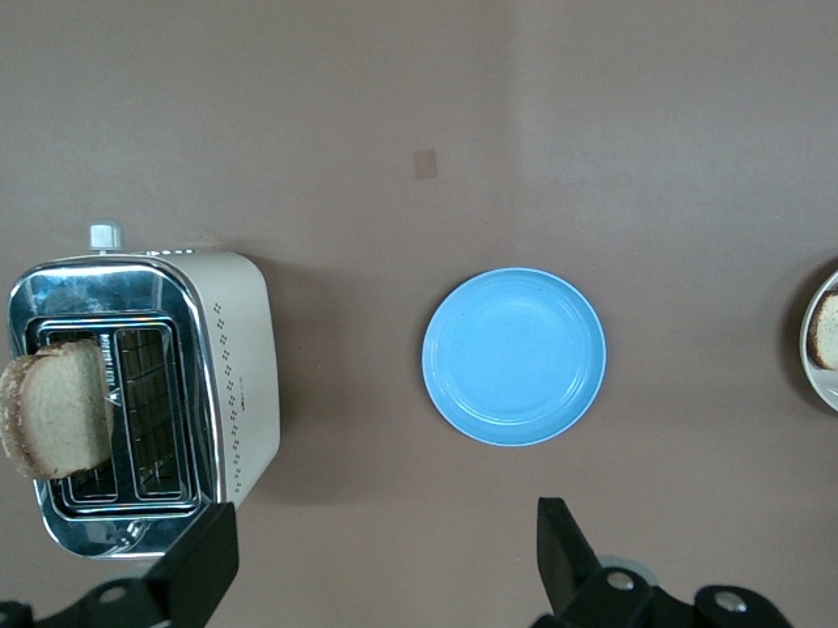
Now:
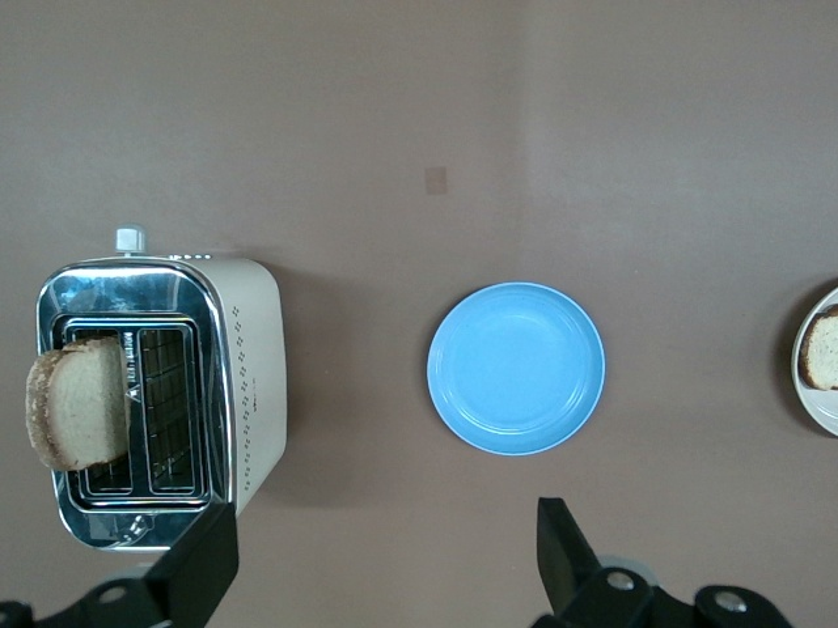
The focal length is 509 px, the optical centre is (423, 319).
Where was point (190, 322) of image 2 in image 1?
[168, 321]
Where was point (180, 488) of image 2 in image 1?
[167, 493]
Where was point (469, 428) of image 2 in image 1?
[467, 419]
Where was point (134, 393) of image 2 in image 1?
[114, 396]
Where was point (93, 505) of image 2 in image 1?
[78, 513]
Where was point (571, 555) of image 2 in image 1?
on the gripper
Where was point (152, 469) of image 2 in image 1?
[138, 474]
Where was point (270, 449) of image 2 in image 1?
[262, 448]
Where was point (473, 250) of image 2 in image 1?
[466, 236]
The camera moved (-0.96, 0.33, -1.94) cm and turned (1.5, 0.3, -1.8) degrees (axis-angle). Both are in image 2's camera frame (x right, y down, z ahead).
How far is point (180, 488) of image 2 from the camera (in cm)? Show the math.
Same point in image 1: (167, 493)
Lens distortion: small
Without the rotation = (167, 493) rotated by (-1.5, -0.3, 1.8) degrees = (156, 500)
Disparity in x = 156 - 180 = -24 px
Pixels from centre = 156 - 423 = -267 px
Depth = (focal length × move right - pixels from centre × move ahead) / disparity = (509 × (-0.96) - (-267) × (-1.94)) / (-24) = (-488.64 - 517.98) / (-24) = -1006.62 / (-24) = 41.9 cm
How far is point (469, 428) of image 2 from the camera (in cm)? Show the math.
Same point in image 1: (467, 419)
Lens distortion: small
Without the rotation = (467, 419) rotated by (-1.5, -0.3, 1.8) degrees = (461, 434)
Disparity in x = 461 - 469 = -8 px, too small to triangulate
Depth ≈ 58.2 cm
